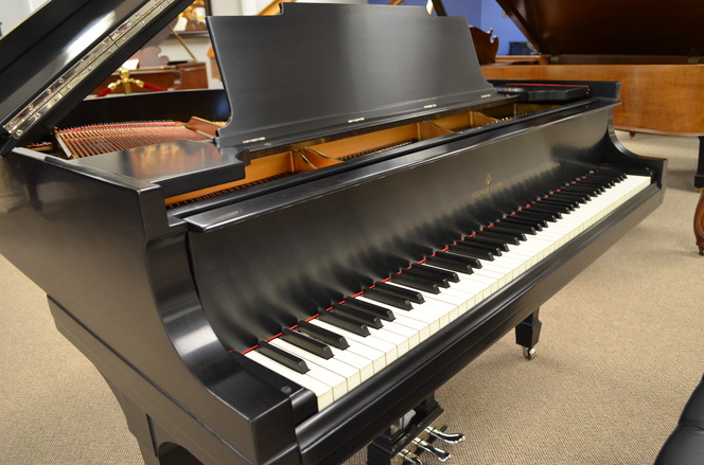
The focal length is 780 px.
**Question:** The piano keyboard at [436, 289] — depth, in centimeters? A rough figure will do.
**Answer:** about 191 cm

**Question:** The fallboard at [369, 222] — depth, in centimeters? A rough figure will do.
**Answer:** about 191 cm

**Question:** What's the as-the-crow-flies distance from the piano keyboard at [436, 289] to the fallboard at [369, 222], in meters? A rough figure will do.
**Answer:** about 0.23 m

